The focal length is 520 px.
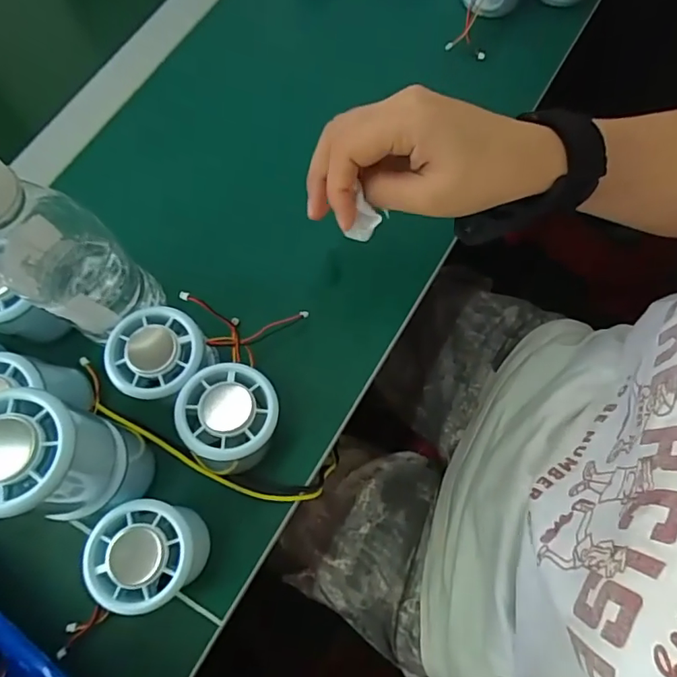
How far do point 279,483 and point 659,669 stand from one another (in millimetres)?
227

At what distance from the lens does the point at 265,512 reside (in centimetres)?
34.7

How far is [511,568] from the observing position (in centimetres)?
37.8

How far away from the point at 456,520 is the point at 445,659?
112 millimetres

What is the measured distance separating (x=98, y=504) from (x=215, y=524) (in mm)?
77

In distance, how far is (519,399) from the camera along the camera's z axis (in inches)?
18.48

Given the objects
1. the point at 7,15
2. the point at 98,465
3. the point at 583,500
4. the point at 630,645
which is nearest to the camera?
the point at 630,645

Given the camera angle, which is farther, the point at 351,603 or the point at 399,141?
the point at 351,603

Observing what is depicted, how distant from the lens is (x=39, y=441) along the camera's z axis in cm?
24.5

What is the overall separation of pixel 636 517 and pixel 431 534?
0.25 metres

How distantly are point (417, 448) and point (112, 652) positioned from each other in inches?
15.43

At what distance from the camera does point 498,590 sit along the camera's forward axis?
15.29 inches

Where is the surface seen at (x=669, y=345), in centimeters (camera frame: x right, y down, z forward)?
(19.2, 0.4, 29.0)

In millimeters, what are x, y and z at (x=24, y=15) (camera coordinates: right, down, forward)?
(-699, -723, 1188)

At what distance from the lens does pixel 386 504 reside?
51.8 cm

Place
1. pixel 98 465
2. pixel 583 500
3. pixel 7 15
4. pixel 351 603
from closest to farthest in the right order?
1. pixel 98 465
2. pixel 583 500
3. pixel 351 603
4. pixel 7 15

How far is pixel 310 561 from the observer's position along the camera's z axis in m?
0.52

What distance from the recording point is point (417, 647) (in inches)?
17.85

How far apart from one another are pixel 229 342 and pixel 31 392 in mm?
120

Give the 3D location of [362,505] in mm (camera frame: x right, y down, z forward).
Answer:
(25, 169, 521)

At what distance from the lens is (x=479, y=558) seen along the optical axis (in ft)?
1.35

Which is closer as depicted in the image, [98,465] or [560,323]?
[98,465]

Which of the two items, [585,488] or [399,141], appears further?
[585,488]
